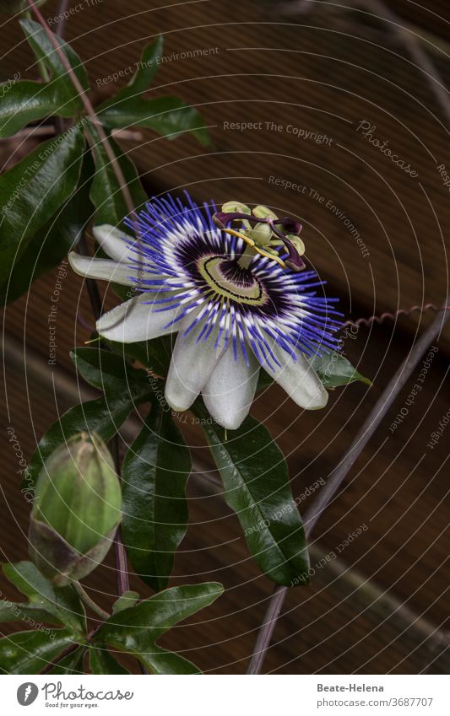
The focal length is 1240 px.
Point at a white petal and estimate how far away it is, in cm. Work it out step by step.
Position in the image: (190, 365)
Endpoints: (177, 410), (202, 320)
Apparent size = √((202 − 177)² + (410 − 320)²) = 93 px
Actual size ≈ 2.6 cm
Distance from the camera = focal length × actual size ÷ apparent size = 1240 × 2.6 ÷ 93 = 34.7 cm
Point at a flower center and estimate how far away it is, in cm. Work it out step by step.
Position in the image: (231, 280)
Endpoints: (199, 261), (266, 300)
Apparent size = √((266 − 199)² + (300 − 261)²) = 78 px
Actual size ≈ 2.4 cm
Distance from the camera = focal length × actual size ÷ apparent size = 1240 × 2.4 ÷ 78 = 38.2 cm
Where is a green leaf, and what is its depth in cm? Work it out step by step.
Position in the image: (155, 497)
Endpoints: (150, 585), (159, 405)
Apparent size = √((159 − 150)² + (585 − 405)²) = 180 px
Actual size ≈ 5.2 cm
Distance from the camera = focal length × actual size ÷ apparent size = 1240 × 5.2 ÷ 180 = 35.8 cm
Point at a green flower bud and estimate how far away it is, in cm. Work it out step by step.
Position in the image: (74, 510)
Endpoints: (59, 584), (89, 436)
Apparent size = √((89 − 59)² + (584 − 436)²) = 151 px
Actual size ≈ 3.8 cm
Distance from the camera = focal length × actual size ÷ apparent size = 1240 × 3.8 ÷ 151 = 31.2 cm
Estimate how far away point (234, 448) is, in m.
0.36
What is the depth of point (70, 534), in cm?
31.2
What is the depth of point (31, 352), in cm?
44.9
